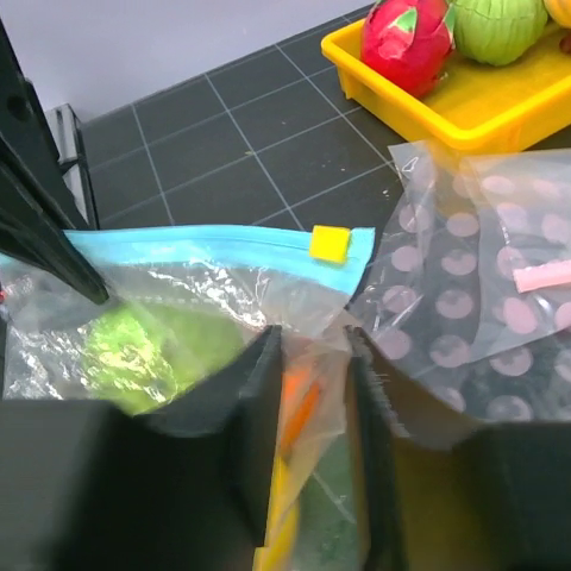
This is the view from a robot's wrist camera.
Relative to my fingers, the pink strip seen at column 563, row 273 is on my right.
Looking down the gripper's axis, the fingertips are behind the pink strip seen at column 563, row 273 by 13.0 centimeters.
